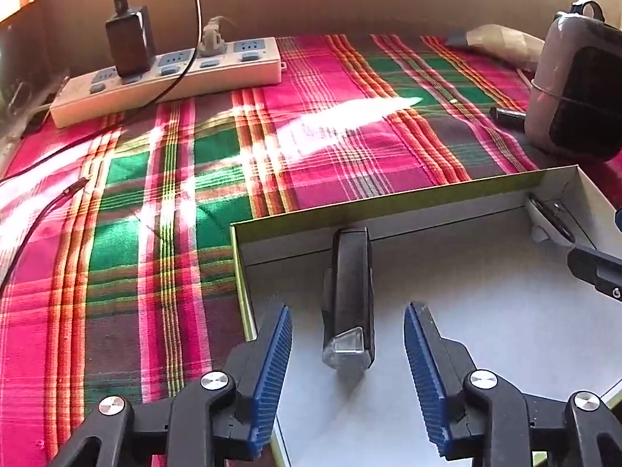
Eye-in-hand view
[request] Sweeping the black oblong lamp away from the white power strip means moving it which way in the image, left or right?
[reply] right
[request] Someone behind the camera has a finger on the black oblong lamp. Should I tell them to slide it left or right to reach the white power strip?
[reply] left
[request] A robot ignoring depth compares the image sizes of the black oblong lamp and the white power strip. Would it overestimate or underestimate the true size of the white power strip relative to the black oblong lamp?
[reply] underestimate
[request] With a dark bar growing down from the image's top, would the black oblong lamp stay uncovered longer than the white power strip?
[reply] yes
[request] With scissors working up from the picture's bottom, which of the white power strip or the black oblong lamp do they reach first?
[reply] the black oblong lamp
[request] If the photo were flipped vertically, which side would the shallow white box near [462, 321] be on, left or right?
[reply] right
